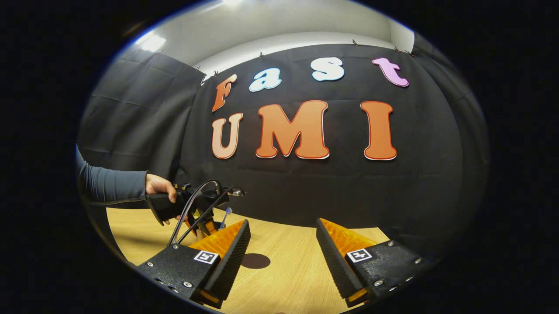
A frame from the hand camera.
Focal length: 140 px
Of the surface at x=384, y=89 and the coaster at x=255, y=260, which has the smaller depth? The coaster at x=255, y=260
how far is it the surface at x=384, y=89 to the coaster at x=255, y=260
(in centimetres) About 96 cm
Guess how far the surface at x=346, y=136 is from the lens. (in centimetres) About 55 cm
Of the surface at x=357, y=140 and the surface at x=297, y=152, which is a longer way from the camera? The surface at x=297, y=152
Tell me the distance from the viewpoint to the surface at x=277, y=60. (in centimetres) About 72 cm
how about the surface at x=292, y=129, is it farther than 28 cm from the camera Yes
